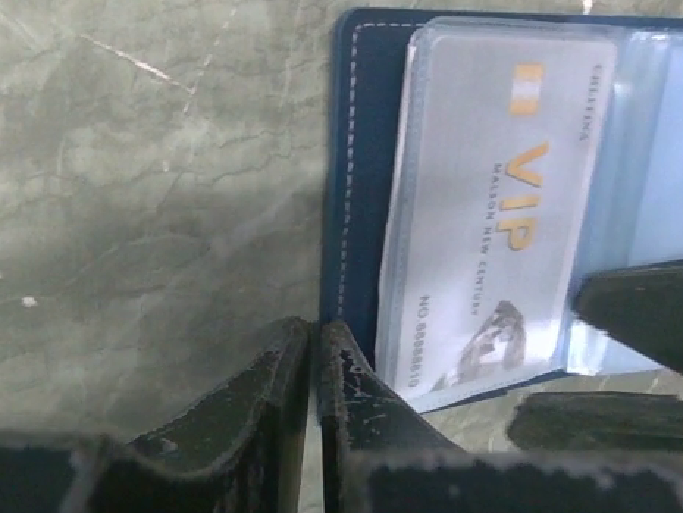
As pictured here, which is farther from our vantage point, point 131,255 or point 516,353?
point 516,353

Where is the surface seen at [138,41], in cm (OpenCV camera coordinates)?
(-3.7, -4.0, 11.6)

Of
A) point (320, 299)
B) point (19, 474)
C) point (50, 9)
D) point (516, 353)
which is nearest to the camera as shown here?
point (19, 474)

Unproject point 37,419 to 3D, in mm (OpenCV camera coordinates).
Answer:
(-65, 35, 134)

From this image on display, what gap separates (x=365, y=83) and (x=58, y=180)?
63 millimetres

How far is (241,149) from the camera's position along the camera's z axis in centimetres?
13.1

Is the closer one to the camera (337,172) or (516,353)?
(337,172)

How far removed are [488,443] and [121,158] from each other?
137 millimetres

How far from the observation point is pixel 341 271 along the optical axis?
145 mm

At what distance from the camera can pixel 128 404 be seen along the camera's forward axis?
0.464 feet

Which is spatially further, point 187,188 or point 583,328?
point 583,328

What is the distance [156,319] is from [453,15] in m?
0.091

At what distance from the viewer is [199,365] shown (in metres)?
0.145

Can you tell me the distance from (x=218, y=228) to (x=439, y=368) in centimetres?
6.6

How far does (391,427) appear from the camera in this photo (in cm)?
8.4

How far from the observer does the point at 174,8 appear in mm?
116

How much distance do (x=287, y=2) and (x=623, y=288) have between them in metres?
0.111

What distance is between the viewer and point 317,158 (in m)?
0.139

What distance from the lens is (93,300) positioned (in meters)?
0.130

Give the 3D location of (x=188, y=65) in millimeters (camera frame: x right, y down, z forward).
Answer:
(-29, -37, 121)

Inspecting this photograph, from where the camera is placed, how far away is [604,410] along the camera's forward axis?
0.397 ft

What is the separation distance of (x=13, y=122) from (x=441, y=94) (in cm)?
8.2

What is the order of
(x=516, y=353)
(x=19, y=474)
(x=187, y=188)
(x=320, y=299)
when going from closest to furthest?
(x=19, y=474)
(x=187, y=188)
(x=320, y=299)
(x=516, y=353)
